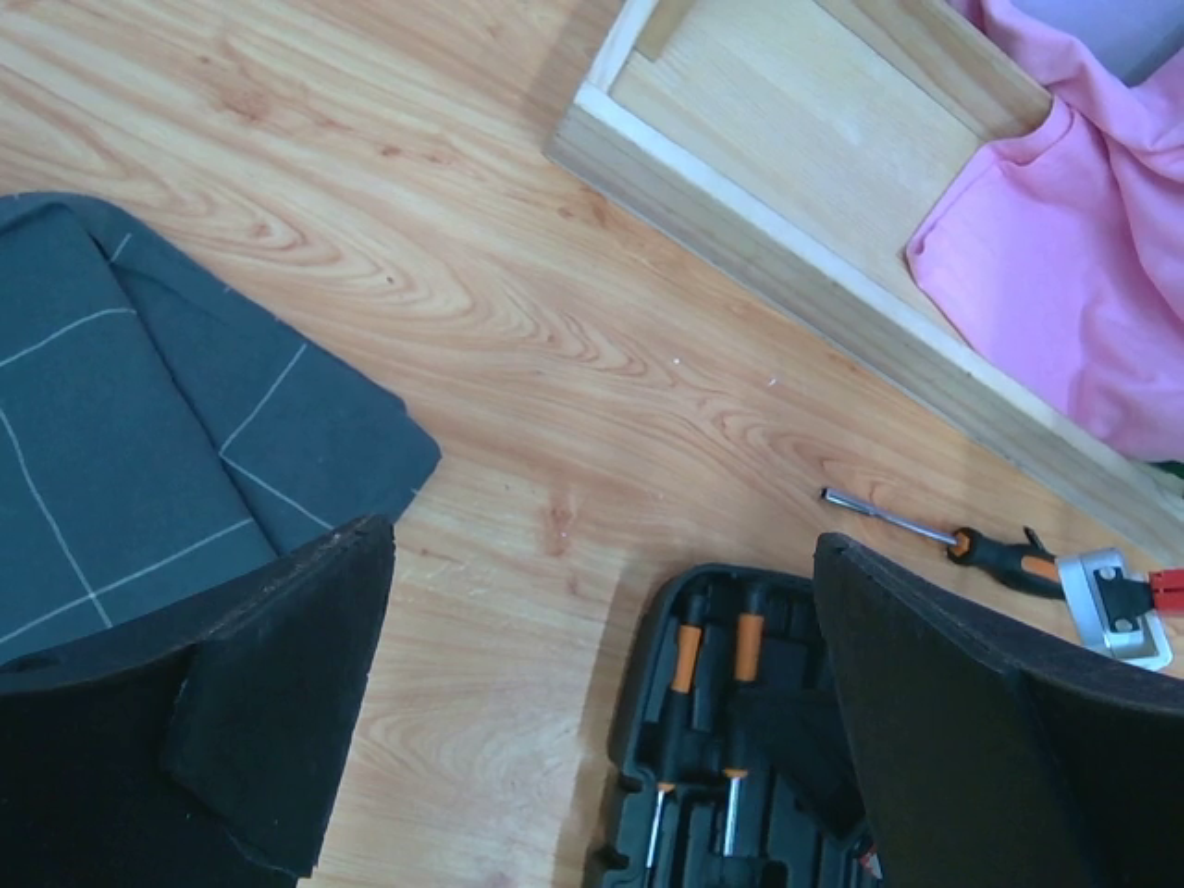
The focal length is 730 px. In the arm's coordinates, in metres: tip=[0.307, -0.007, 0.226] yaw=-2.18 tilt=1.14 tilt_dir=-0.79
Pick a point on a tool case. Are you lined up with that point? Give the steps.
Tool case: at (803, 837)
Where the gripper would land if lowered straight down: (439, 582)
Error right in the image ≈ 0.189 m
Error up in the image ≈ -0.122 m
Image right, in the arm's axes = (cos(yaw), sin(yaw)) = (cos(-2.18), sin(-2.18)) = (-0.572, -0.820)
Image up, in the arm's axes = (-sin(yaw), cos(yaw)) = (0.820, -0.572)
Move = error right · image right + error up · image up = 0.189 · (-0.572, -0.820) + (-0.122) · (0.820, -0.572) = (-0.208, -0.085) m
Target = tip + move = (0.307, -0.007) + (-0.208, -0.085) = (0.099, -0.092) m
Length of the move = √((-0.208)² + (-0.085)²) = 0.225 m
Lined up (within 0.02 m)? 0.225 ≥ 0.02, so no
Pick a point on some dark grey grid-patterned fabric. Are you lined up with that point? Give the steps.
Dark grey grid-patterned fabric: at (182, 439)
Where the gripper would land if lowered straight down: (439, 582)
Error right in the image ≈ -0.112 m
Error up in the image ≈ 0.052 m
Image right, in the arm's axes = (cos(yaw), sin(yaw)) = (cos(-2.18), sin(-2.18)) = (-0.572, -0.820)
Image up, in the arm's axes = (-sin(yaw), cos(yaw)) = (0.820, -0.572)
Move = error right · image right + error up · image up = -0.112 · (-0.572, -0.820) + 0.052 · (0.820, -0.572) = (0.107, 0.062) m
Target = tip + move = (0.307, -0.007) + (0.107, 0.062) = (0.414, 0.055) m
Length of the move = √(0.107² + 0.062²) = 0.124 m
Lined up (within 0.02 m)? 0.124 ≥ 0.02, so no
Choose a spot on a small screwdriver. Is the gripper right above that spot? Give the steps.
Small screwdriver: at (1022, 565)
Where the gripper would land if lowered straight down: (439, 582)
Error right in the image ≈ 0.357 m
Error up in the image ≈ 0.022 m
Image right, in the arm's axes = (cos(yaw), sin(yaw)) = (cos(-2.18), sin(-2.18)) = (-0.572, -0.820)
Image up, in the arm's axes = (-sin(yaw), cos(yaw)) = (0.820, -0.572)
Move = error right · image right + error up · image up = 0.357 · (-0.572, -0.820) + 0.022 · (0.820, -0.572) = (-0.186, -0.305) m
Target = tip + move = (0.307, -0.007) + (-0.186, -0.305) = (0.121, -0.312) m
Length of the move = √((-0.186)² + (-0.305)²) = 0.357 m
Lined up (within 0.02 m)? 0.357 ≥ 0.02, so no
